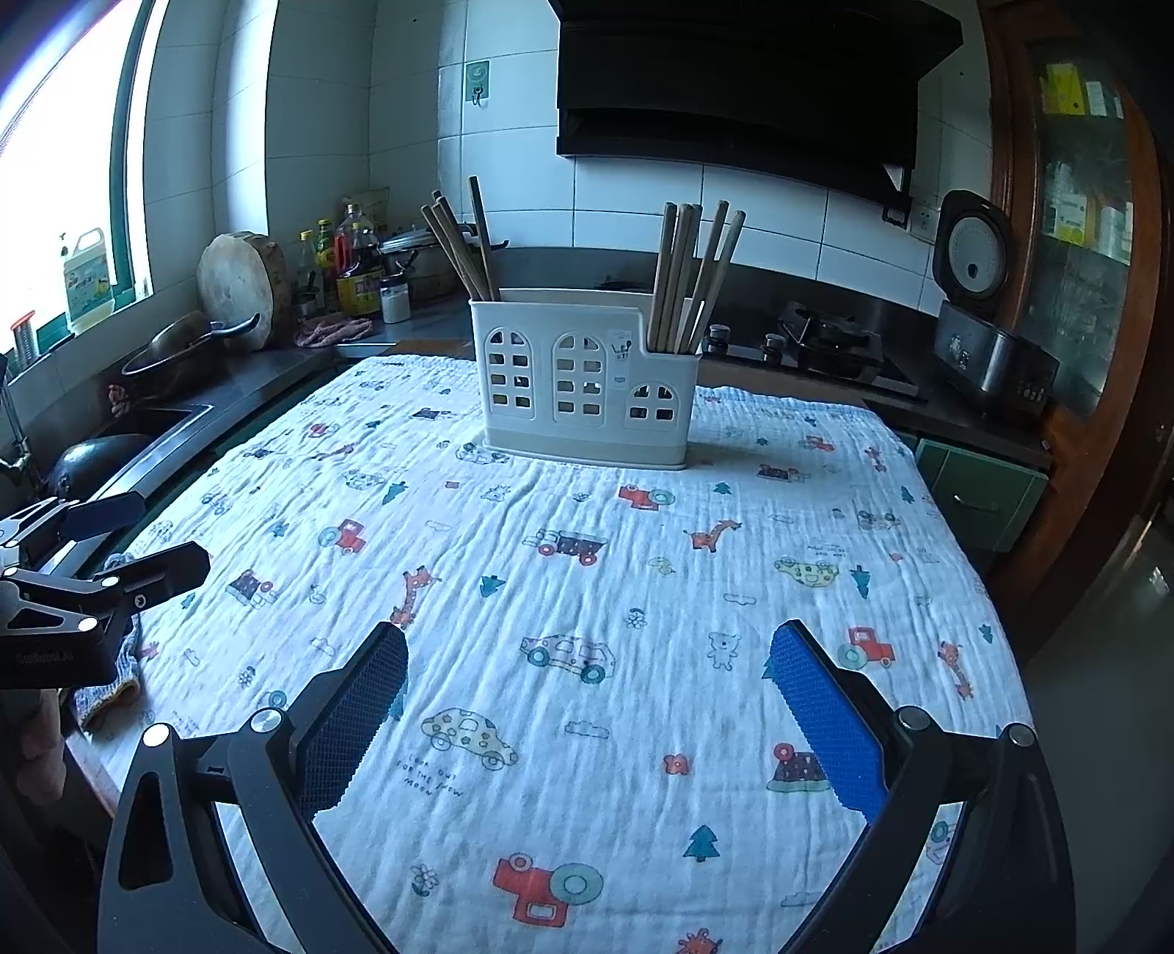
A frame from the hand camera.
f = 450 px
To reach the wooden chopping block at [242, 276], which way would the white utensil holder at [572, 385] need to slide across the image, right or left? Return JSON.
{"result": "left"}
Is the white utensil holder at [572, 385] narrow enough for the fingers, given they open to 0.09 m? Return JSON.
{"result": false}
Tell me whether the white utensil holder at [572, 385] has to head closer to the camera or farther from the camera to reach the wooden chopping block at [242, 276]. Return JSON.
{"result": "farther"}
